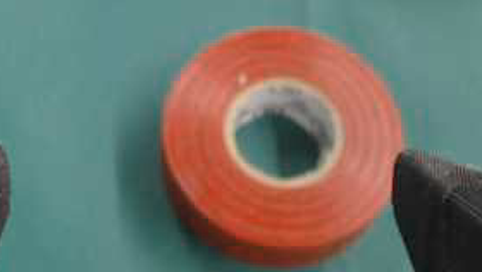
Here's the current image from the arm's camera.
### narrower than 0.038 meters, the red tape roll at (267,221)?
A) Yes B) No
B)

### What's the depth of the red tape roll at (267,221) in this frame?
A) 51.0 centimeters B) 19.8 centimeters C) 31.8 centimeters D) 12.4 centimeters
C)

